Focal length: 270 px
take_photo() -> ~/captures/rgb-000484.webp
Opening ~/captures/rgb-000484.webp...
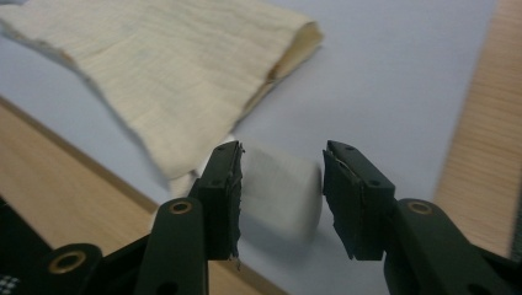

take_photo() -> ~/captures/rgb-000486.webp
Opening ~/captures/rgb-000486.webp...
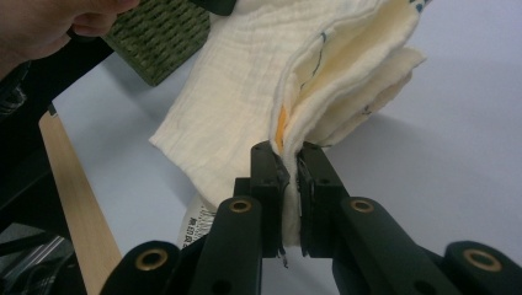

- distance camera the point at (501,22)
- That's 21.0cm.
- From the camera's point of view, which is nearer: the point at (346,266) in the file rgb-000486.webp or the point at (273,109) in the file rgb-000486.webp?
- The point at (346,266) in the file rgb-000486.webp is nearer.
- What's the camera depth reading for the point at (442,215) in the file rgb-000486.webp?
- I'd estimate 15.1cm.
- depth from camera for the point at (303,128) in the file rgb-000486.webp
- I'd estimate 9.9cm.
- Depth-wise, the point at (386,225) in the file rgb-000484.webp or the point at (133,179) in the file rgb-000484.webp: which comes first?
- The point at (386,225) in the file rgb-000484.webp is nearer.
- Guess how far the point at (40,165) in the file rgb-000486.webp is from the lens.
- 42.6cm from the camera.
